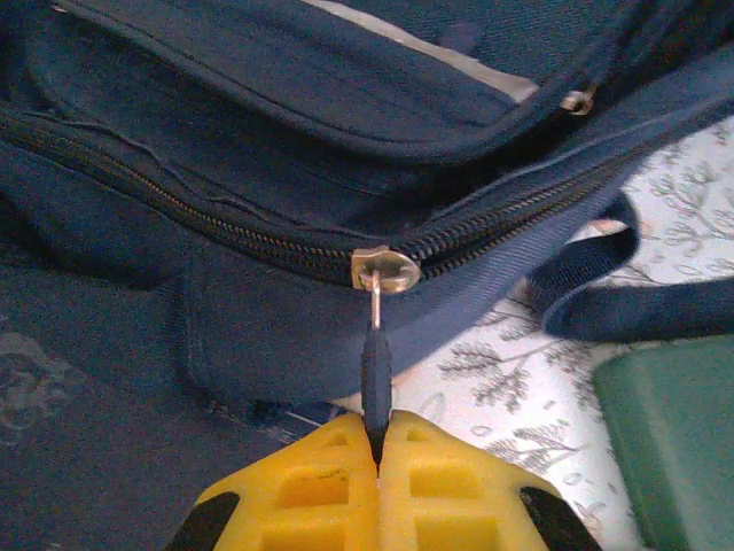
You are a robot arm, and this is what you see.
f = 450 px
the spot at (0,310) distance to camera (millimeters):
178
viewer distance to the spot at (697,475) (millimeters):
143
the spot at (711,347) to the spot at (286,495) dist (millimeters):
162
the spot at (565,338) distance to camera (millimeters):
183
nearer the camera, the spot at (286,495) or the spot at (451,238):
spot at (286,495)
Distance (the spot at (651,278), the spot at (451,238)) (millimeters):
151
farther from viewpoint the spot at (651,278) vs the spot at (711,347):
spot at (651,278)
